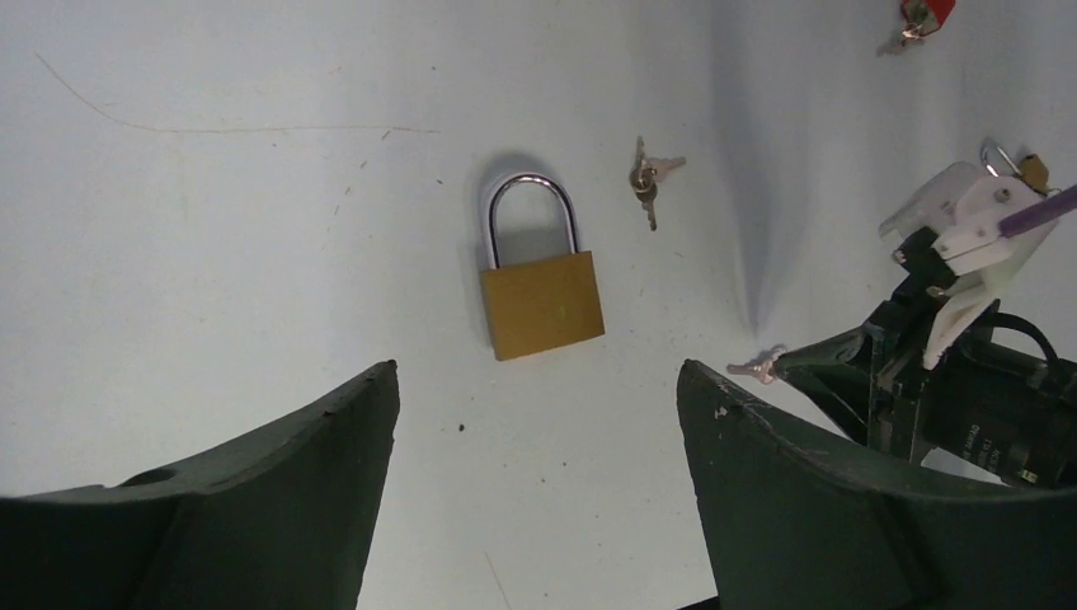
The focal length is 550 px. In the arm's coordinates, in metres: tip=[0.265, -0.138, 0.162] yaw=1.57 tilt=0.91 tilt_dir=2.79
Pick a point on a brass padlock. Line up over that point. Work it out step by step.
Brass padlock: at (544, 308)
Going straight down, the gripper lands at: (423, 333)
Gap right in the picture ≈ 0.063 m
Gap up in the picture ≈ 0.013 m
Picture right, in the arm's axes = (cos(yaw), sin(yaw)) = (cos(1.57), sin(1.57)) = (0.001, 1.000)
Picture up, in the arm's axes = (-sin(yaw), cos(yaw)) = (-1.000, 0.001)
Move = gap right · picture right + gap up · picture up = 0.063 · (0.001, 1.000) + 0.013 · (-1.000, 0.001) = (-0.013, 0.063) m
New position = tip + move = (0.265, -0.138) + (-0.013, 0.063) = (0.252, -0.075) m
Distance to move = √((-0.013)² + 0.063²) = 0.064 m
Already lined up (within 0.02 m)? 0.064 ≥ 0.02, so no
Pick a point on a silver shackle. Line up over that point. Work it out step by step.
Silver shackle: at (521, 178)
Going straight down, the gripper lands at: (423, 333)
Gap right in the picture ≈ 0.055 m
Gap up in the picture ≈ 0.085 m
Picture right, in the arm's axes = (cos(yaw), sin(yaw)) = (cos(1.57), sin(1.57)) = (0.001, 1.000)
Picture up, in the arm's axes = (-sin(yaw), cos(yaw)) = (-1.000, 0.001)
Move = gap right · picture right + gap up · picture up = 0.055 · (0.001, 1.000) + 0.085 · (-1.000, 0.001) = (-0.085, 0.055) m
New position = tip + move = (0.265, -0.138) + (-0.085, 0.055) = (0.180, -0.083) m
Distance to move = √((-0.085)² + 0.055²) = 0.101 m
Already lined up (within 0.02 m)? 0.101 ≥ 0.02, so no
